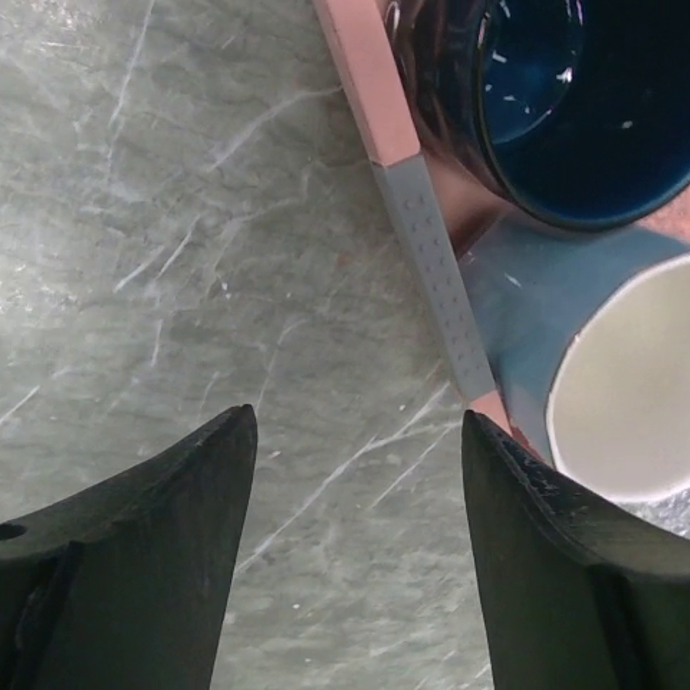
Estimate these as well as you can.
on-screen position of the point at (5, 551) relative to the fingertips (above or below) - Below.
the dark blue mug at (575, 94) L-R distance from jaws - Right: 7.7 centimetres.
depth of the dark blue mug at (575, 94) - 23.1 centimetres.
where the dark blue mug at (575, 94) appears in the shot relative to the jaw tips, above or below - Above.
